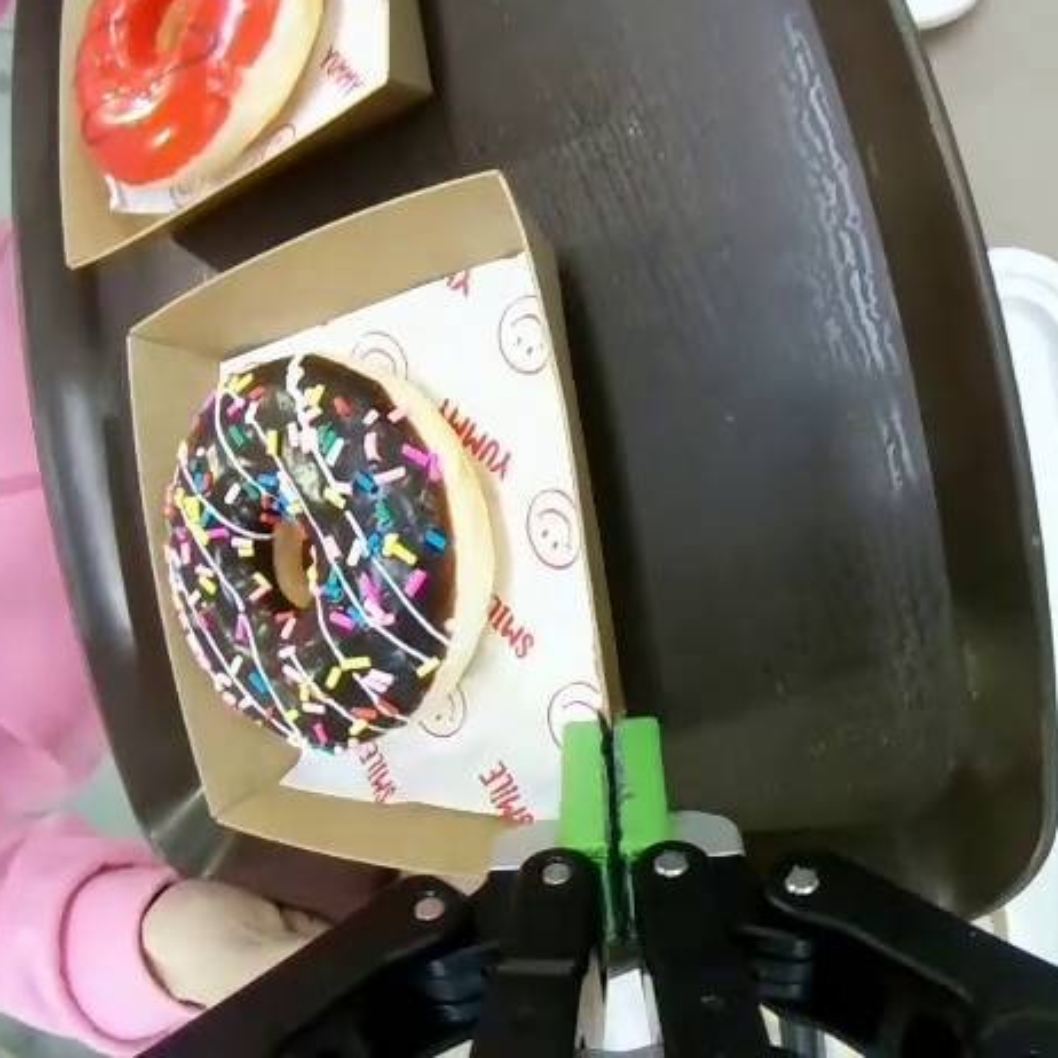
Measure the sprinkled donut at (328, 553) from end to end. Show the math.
True size: about 8.7 cm
Endpoints: (267, 365), (388, 730)
Apparent size = sqrt((388 - 267)^2 + (730 - 365)^2) = 385 px
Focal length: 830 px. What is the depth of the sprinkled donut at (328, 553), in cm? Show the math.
Distance = focal length * true size / apparent size = 830 * 8.7 / 385 = 18.8 cm
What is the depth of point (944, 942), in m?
0.082
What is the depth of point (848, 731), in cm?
17.5
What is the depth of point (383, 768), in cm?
21.1
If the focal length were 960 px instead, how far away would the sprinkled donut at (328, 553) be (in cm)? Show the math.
Distance = focal length * true size / apparent size = 960 * 8.7 / 385 = 21.7 cm
